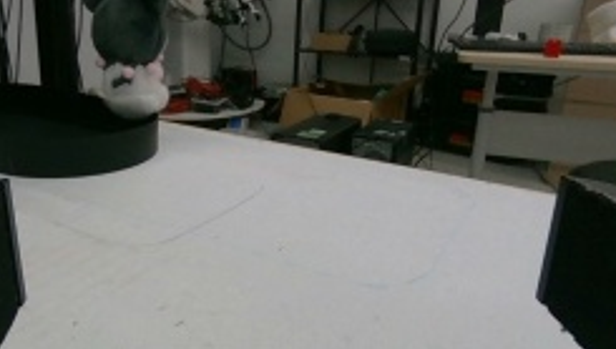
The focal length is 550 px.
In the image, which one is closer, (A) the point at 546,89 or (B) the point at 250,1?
(A) the point at 546,89

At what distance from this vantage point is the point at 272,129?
10.132 ft

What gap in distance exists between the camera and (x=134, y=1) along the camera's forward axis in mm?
442

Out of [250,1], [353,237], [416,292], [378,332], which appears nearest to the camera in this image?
[378,332]

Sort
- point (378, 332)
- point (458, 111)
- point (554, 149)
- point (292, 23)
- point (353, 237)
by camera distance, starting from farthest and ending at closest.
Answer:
point (292, 23)
point (458, 111)
point (554, 149)
point (353, 237)
point (378, 332)

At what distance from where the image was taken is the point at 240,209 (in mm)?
355

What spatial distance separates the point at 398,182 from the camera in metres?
0.43

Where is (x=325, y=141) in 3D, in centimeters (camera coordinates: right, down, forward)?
(4.7, -10.0, 170.8)

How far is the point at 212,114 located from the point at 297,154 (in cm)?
251.3

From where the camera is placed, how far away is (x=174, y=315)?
0.764ft

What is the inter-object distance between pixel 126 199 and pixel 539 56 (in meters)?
1.26

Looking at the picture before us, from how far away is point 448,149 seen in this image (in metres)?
2.91

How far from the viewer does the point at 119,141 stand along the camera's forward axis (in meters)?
0.41

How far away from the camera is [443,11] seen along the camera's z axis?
3136 millimetres

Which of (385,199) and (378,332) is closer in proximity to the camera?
(378,332)

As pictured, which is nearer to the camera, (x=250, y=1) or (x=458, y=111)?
(x=458, y=111)

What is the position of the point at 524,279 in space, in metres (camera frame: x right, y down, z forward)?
(0.106, 0.053, 0.291)

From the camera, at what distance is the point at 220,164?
44.2 centimetres

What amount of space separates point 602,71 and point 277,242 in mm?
1251

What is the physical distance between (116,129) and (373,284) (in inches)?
13.43

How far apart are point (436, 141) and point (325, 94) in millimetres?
610

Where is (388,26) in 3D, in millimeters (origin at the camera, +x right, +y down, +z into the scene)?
(449, -861, 3282)

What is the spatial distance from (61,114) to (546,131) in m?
1.62
